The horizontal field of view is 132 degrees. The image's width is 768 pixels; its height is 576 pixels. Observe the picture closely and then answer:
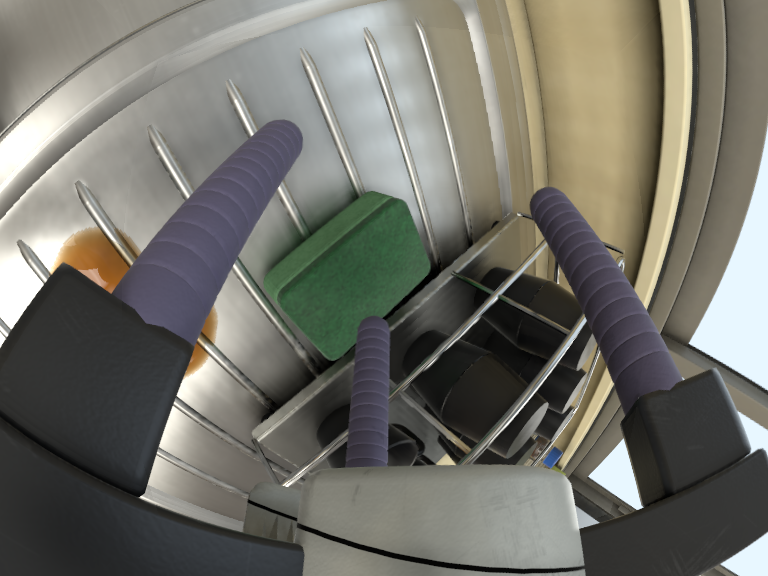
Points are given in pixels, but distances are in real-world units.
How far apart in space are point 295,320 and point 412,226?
90 mm

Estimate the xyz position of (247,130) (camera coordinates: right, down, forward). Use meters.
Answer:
(-0.070, -0.081, 0.149)

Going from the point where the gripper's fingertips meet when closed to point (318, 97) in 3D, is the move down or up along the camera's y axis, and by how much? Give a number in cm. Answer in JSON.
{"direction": "up", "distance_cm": 8.1}

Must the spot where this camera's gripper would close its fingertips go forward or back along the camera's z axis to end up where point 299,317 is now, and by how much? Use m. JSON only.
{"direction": "forward", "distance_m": 0.040}

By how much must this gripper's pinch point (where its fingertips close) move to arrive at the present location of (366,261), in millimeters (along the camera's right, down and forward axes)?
(-18, 10, 53)

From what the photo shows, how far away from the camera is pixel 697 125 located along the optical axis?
194mm

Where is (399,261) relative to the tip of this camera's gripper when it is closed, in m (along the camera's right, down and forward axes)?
(0.001, 0.009, 0.070)

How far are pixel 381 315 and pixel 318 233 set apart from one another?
6.7cm

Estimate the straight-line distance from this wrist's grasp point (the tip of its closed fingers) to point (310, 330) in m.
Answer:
0.086

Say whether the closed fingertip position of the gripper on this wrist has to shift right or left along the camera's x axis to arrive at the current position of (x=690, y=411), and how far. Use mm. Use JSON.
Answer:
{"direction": "right", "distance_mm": 56}

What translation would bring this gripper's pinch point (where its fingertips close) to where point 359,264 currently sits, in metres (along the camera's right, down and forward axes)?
(-0.022, 0.012, 0.051)

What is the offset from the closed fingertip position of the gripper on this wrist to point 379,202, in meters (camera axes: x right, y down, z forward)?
(-0.011, -0.025, 0.055)

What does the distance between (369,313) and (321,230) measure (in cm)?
6.0

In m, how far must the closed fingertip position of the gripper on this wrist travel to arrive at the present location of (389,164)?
0.096

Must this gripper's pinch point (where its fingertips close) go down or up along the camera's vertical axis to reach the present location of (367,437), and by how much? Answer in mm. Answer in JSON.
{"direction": "down", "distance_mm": 85}

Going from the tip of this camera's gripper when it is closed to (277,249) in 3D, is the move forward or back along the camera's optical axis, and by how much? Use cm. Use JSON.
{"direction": "forward", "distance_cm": 5.2}

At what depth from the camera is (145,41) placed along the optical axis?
0.306ft

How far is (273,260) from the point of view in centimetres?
19.2

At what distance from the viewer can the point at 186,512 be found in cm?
21.0

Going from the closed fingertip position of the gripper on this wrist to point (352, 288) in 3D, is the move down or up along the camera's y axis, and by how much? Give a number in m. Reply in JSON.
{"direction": "down", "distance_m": 0.026}
